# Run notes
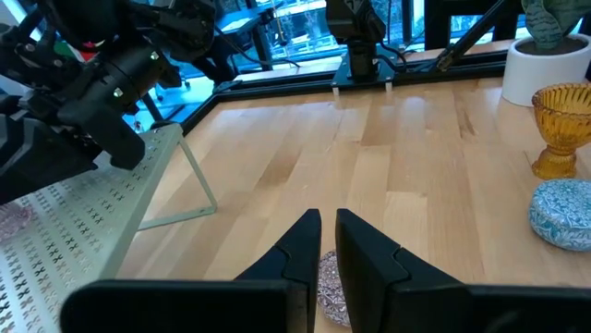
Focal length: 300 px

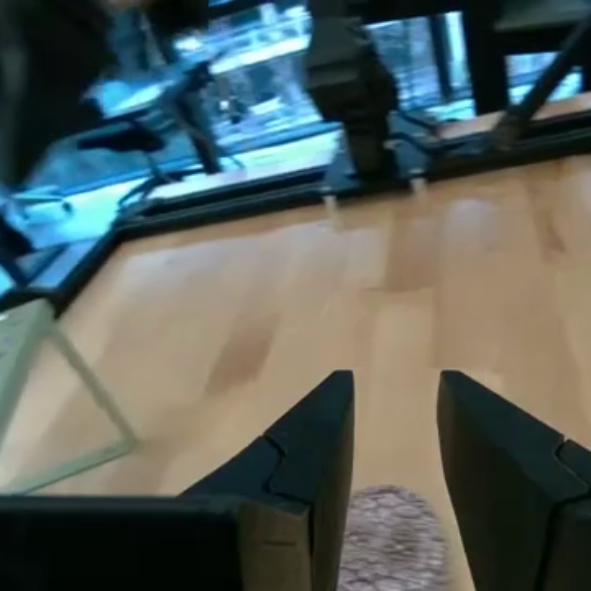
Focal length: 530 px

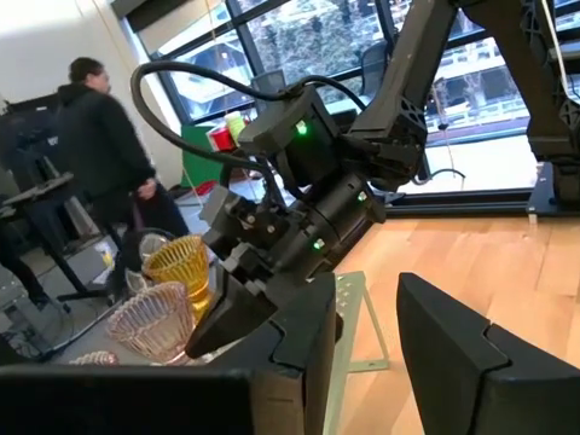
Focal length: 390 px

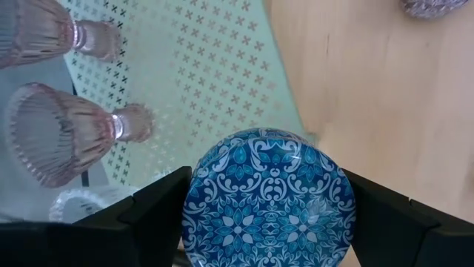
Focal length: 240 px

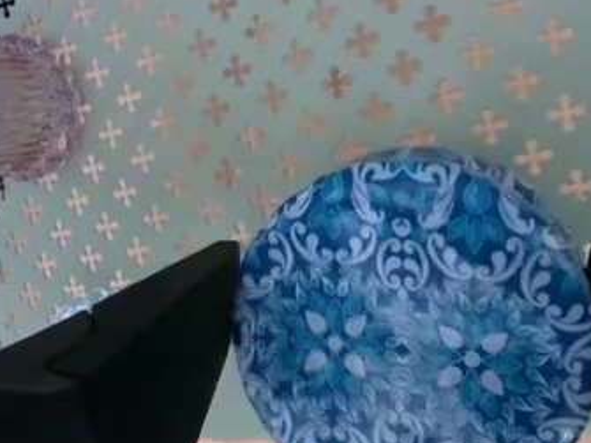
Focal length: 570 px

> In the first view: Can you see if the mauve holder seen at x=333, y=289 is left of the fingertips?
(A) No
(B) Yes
(A)
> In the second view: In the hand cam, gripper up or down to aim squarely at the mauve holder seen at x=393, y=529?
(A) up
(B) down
(B)
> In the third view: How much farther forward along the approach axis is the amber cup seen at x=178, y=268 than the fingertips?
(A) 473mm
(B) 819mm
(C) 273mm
(C)
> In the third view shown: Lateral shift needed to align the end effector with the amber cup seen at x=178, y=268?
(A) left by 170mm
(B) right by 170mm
(A)
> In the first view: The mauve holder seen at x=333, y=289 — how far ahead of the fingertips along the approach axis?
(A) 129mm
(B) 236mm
(A)
